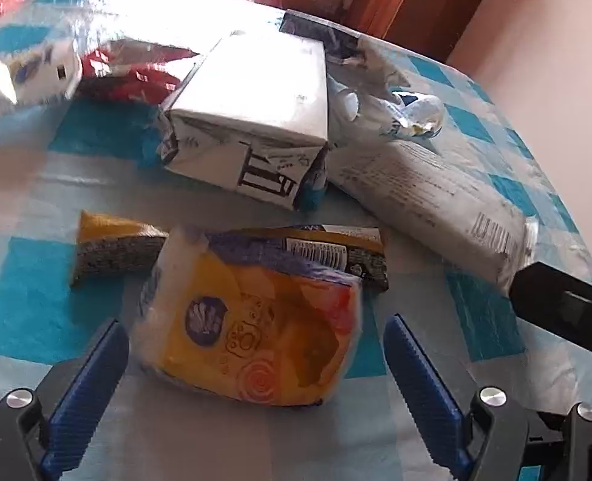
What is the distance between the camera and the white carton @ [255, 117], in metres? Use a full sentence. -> The range from the camera to the white carton @ [255, 117] is 0.123 metres.
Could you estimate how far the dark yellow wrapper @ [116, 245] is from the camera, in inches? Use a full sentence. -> The camera sees the dark yellow wrapper @ [116, 245] at a depth of 5.1 inches.
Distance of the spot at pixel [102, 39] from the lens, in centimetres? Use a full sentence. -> In camera coordinates, the spot at pixel [102, 39] has a depth of 24.0 centimetres.
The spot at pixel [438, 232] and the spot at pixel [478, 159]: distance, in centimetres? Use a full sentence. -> Going straight from the spot at pixel [438, 232] to the spot at pixel [478, 159] covers 17.0 centimetres.
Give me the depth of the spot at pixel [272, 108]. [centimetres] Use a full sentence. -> Along the camera's viewing axis, the spot at pixel [272, 108] is 12.8 centimetres out.
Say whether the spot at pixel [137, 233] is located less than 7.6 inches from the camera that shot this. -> Yes
